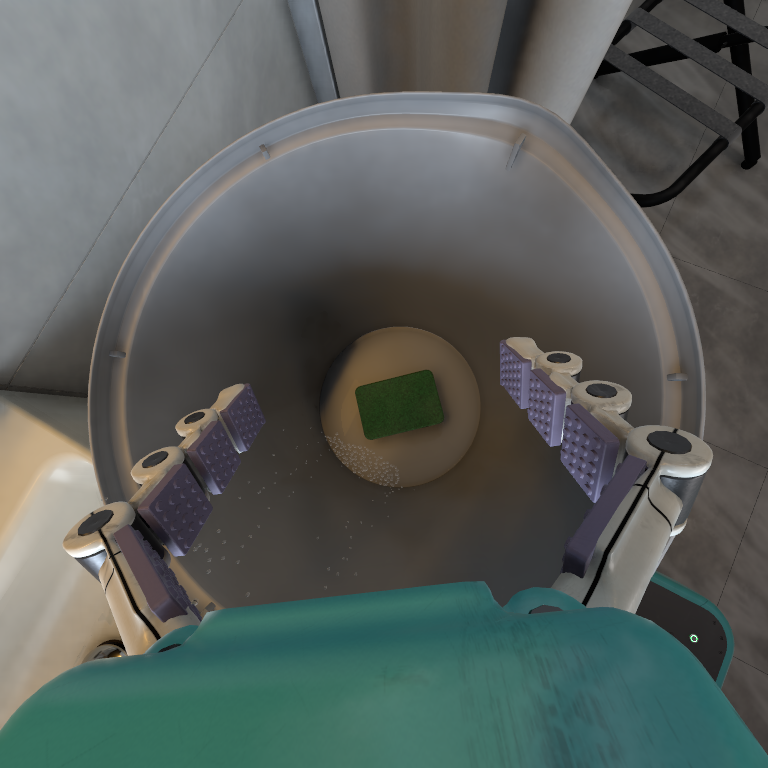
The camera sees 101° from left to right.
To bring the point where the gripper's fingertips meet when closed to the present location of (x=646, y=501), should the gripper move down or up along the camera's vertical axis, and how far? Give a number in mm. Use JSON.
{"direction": "down", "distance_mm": 25}

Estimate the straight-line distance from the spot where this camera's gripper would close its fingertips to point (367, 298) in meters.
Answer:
0.208

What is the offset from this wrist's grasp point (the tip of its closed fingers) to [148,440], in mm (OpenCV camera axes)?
(-124, 31, 21)

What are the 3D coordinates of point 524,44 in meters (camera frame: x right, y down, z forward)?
(0.164, -0.397, 0.368)

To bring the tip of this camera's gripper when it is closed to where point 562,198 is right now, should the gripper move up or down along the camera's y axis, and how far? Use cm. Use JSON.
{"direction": "up", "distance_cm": 9.5}

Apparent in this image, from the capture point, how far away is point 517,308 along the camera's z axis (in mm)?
247

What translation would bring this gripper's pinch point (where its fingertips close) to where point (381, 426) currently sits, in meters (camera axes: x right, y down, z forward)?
(0.001, 0.050, 0.214)

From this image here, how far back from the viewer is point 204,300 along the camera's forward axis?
20.5 cm

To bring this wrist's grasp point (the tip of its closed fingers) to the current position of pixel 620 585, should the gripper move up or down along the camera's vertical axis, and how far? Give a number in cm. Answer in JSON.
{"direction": "down", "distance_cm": 3.6}

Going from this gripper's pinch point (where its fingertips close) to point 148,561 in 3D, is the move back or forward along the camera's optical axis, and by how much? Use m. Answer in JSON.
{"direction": "back", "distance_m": 0.079}

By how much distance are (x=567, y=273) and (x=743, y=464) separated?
145.1 centimetres

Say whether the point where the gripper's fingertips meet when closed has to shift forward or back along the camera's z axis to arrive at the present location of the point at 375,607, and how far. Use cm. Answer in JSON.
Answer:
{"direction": "back", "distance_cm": 10.5}

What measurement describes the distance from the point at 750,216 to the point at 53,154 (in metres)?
1.937

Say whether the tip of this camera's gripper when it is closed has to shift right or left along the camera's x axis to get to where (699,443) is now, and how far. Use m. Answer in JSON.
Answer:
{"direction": "right", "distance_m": 0.075}

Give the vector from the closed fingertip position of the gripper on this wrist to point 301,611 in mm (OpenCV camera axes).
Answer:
(-8, 34, -104)

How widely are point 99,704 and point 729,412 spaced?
161.9cm

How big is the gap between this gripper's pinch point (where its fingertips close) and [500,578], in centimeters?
12.4

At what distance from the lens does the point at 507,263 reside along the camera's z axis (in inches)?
8.83

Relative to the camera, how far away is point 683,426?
0.133 metres

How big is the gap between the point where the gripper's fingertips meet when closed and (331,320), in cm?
21.2
